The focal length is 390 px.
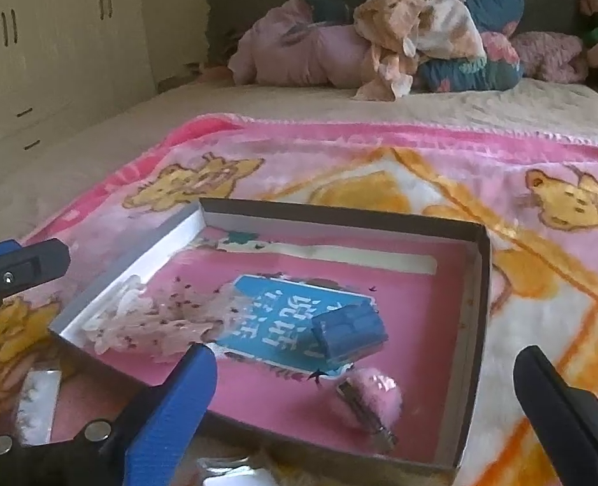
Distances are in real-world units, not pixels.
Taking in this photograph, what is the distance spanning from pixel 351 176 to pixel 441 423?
37.2 cm

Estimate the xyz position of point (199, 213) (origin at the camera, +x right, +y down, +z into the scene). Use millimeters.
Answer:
(-113, -32, 428)

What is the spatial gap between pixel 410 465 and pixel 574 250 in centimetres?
28.4

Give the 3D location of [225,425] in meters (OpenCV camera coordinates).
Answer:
(-0.041, 0.094, 0.185)

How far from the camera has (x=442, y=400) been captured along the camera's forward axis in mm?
209

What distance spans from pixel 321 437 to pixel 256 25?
1.983 m

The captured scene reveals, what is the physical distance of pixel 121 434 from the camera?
0.074m

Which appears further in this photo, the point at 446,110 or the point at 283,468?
the point at 446,110

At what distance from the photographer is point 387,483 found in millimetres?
161

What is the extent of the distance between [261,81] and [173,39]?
1540mm

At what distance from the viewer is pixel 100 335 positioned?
24.7 centimetres

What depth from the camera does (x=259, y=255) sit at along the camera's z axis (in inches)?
14.74

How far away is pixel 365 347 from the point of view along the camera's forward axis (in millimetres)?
242

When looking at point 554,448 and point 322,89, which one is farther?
point 322,89

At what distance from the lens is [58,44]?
6.315 ft

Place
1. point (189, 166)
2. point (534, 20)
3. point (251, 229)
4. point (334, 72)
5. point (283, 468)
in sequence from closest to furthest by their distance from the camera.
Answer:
point (283, 468) → point (251, 229) → point (189, 166) → point (334, 72) → point (534, 20)

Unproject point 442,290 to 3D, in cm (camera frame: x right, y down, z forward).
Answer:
(11.4, 3.8, 29.6)

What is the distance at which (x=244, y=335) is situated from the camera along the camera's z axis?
0.282 metres

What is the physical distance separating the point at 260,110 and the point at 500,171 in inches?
29.53

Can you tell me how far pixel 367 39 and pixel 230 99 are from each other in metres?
0.501

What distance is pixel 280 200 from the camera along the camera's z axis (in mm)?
478

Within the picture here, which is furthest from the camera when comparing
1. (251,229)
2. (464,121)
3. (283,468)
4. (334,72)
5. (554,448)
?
(334,72)

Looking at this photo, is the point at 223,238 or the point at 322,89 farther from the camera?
the point at 322,89
